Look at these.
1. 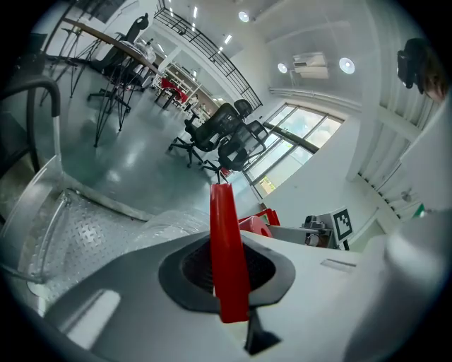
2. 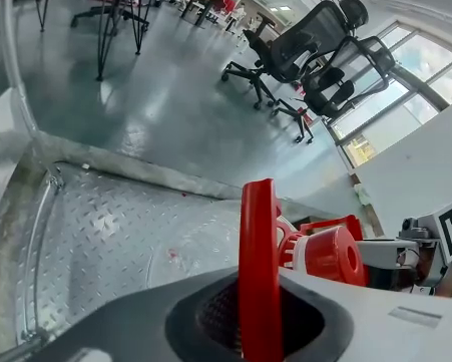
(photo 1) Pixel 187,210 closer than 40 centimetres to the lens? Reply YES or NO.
NO.
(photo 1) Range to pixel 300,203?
244 centimetres.
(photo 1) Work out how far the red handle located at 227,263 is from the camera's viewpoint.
7 centimetres.
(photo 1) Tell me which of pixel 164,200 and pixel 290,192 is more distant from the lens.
Pixel 290,192.
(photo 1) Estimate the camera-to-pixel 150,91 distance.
279 centimetres.
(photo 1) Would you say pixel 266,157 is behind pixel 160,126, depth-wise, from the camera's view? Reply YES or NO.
YES.
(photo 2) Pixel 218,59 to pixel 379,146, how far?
347 centimetres.
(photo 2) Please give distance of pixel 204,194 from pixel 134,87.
59 centimetres.
